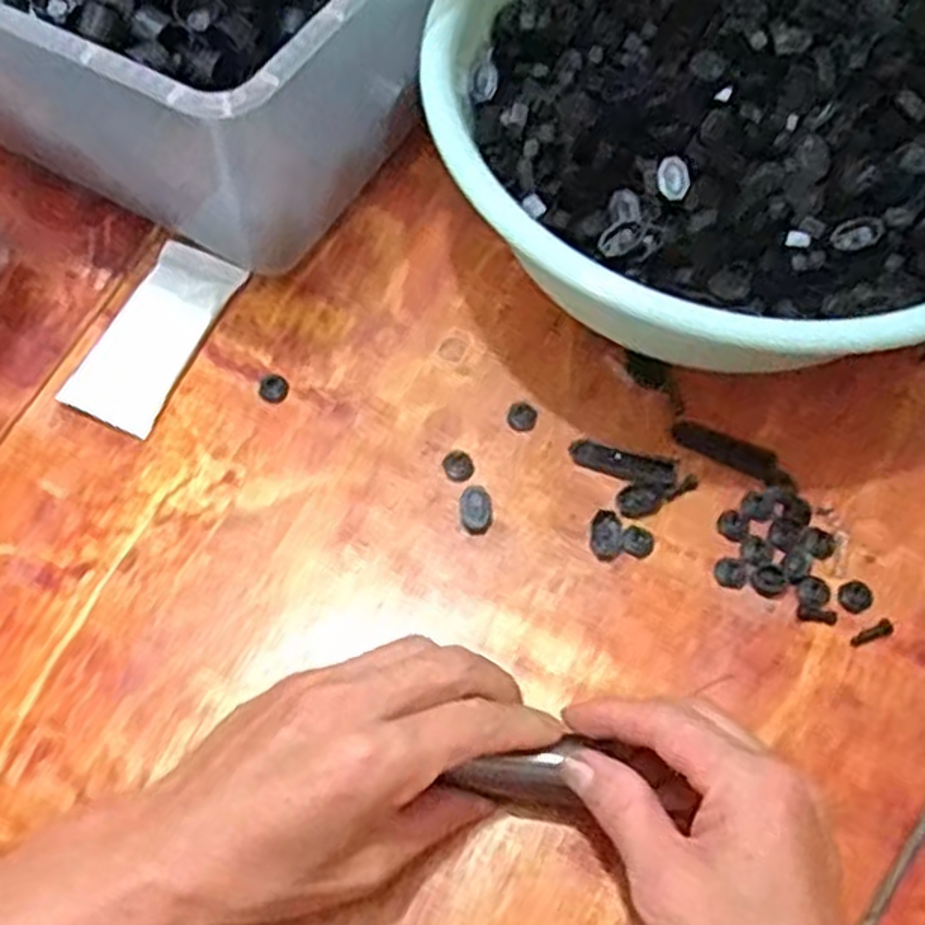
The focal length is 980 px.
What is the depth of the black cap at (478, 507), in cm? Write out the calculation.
Endpoints: (475, 485), (475, 535)
Physical size ≈ 2.4 cm
Size in the image = 535 - 485 = 50 px
Distance = focal length · physical size / size in the image = 980 · 2.4 / 50 = 47.0 cm
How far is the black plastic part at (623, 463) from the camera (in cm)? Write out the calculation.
Endpoints: (568, 450), (677, 477)
Physical size ≈ 5.3 cm
Size in the image = √((677 - 568)² + (477 - 450)²) = 112 px
Distance = focal length · physical size / size in the image = 980 · 5.3 / 112 = 46.4 cm
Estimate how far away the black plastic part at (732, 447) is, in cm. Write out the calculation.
Endpoints: (671, 428), (780, 471)
Physical size ≈ 5.7 cm
Size in the image = √((780 - 671)² + (471 - 428)²) = 117 px
Distance = focal length · physical size / size in the image = 980 · 5.7 / 117 = 47.7 cm
